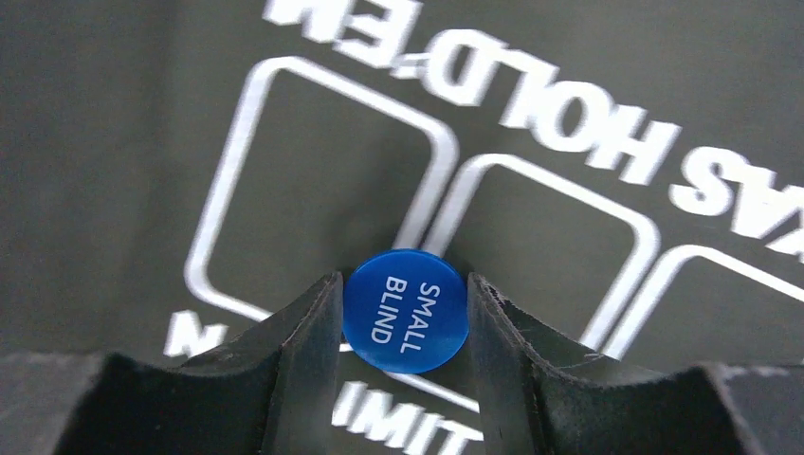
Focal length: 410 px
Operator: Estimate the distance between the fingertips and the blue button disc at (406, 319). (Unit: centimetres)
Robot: 0.5 centimetres, roughly.
